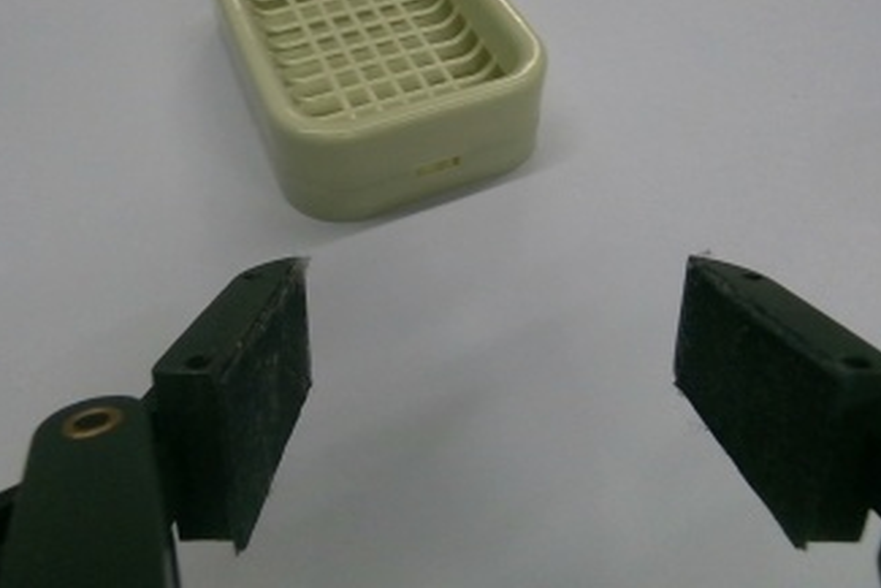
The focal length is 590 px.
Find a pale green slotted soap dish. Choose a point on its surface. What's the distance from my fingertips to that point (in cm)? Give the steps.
Where the fingertips would meet: pixel (481, 302), depth ≈ 11.4 cm
Pale green slotted soap dish: pixel (388, 52), depth ≈ 20.0 cm
Forward = object depth - fingertip depth = 20.0 - 11.4 = 8.6 cm
Right of the fingertips ≈ -2.4 cm
Down from the fingertips ≈ -7.9 cm
Distance = sqrt(forward^2 + right^2 + down^2) = sqrt(8.6^2 + (-2.4)^2 + (-7.9)^2) = 11.9 cm
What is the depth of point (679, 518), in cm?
13.1
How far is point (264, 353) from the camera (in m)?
0.077
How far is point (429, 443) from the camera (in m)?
0.139
